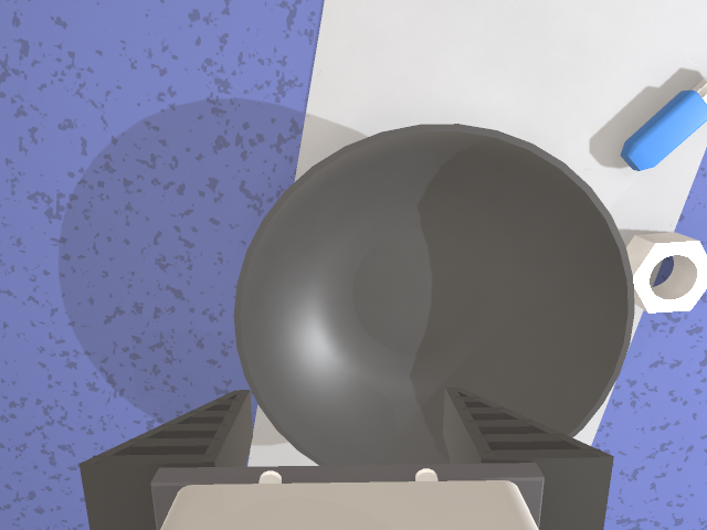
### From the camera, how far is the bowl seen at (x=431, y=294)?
28.4 centimeters

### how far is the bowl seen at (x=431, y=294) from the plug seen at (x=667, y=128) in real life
14.5 centimeters

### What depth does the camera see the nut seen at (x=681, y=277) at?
27.5 centimeters

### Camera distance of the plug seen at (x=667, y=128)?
24.9 centimeters

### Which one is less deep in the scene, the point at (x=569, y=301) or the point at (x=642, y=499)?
The point at (x=569, y=301)

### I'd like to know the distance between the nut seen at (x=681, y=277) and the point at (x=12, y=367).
39.2 centimeters

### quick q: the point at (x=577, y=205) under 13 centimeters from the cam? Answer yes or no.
No

